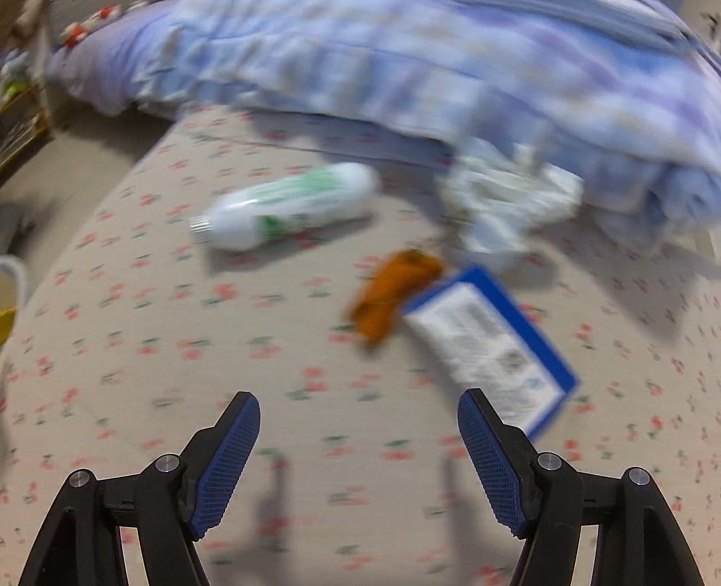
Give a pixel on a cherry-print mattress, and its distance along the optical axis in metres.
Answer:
[180, 361], 0.168 metres

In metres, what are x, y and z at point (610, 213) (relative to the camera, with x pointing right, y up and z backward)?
(0.190, 0.070, -0.201)

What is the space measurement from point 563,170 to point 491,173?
0.053 m

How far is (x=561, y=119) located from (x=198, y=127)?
1.052ft

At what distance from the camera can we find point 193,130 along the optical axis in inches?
10.92

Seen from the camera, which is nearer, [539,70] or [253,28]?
[539,70]

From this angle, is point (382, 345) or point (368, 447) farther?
point (382, 345)

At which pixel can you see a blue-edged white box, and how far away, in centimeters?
(491,347), 15.7 centimeters

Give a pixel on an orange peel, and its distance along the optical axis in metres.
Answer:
[392, 293], 0.181 metres

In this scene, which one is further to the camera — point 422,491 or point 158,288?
point 158,288

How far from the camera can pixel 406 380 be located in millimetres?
173

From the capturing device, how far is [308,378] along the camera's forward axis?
0.170m

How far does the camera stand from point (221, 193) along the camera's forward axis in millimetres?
234

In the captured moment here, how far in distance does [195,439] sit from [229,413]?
0.045ft

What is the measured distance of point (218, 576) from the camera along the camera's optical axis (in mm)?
112

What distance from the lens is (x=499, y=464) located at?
64 millimetres

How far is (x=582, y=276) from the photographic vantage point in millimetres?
215

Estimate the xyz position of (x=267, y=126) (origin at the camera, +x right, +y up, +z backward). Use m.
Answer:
(-0.088, 0.164, -0.270)

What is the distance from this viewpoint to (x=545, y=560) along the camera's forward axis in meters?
0.036

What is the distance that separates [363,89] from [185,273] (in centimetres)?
17.9
